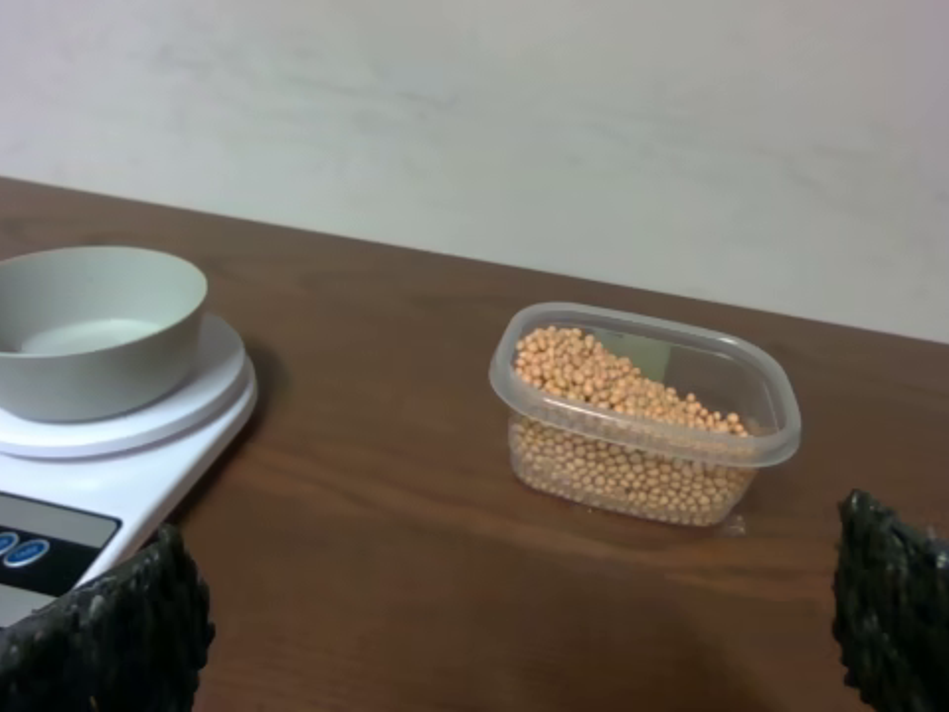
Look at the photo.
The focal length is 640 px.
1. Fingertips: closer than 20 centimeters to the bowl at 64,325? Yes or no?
no
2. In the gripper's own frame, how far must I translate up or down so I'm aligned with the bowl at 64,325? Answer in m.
0.064 down
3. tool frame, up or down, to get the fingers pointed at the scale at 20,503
down
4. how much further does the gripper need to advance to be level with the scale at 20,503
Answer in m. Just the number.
0.154
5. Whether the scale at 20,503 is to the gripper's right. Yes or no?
no
